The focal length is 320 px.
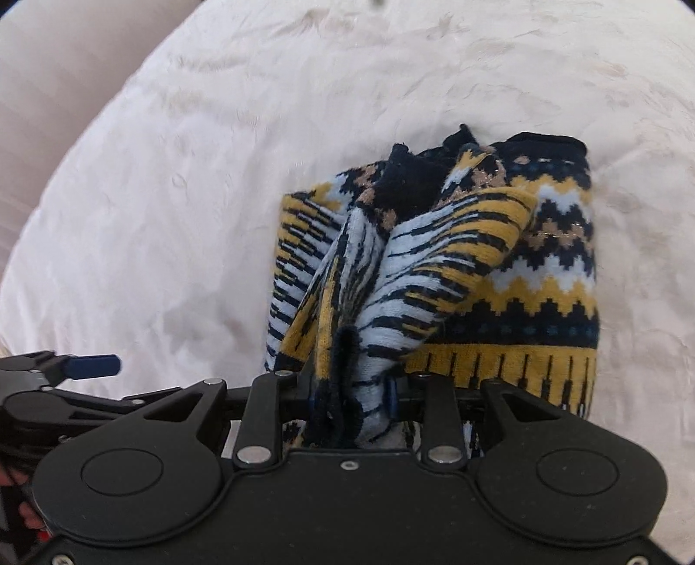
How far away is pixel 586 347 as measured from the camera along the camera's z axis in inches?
5.22

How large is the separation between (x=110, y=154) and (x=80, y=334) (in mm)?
281

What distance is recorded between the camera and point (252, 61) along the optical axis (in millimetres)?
327

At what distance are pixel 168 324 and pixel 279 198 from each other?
5.75 inches

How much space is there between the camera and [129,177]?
33.4cm

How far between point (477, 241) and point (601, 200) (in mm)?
144

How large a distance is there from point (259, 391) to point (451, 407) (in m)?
0.052

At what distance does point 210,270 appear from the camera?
0.247 meters

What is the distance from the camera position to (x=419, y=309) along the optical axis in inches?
4.57

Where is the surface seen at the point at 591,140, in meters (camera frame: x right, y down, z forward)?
(0.192, -0.114, 0.187)

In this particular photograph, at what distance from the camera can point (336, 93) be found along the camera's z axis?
0.867 ft

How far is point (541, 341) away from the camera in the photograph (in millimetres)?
141

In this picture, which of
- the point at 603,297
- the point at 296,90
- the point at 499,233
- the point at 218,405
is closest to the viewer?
the point at 218,405

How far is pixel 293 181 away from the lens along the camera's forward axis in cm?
24.6

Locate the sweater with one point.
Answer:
(499,261)

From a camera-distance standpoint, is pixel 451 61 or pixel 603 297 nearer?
pixel 603 297

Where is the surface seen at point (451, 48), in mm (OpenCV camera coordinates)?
(100, -235, 249)
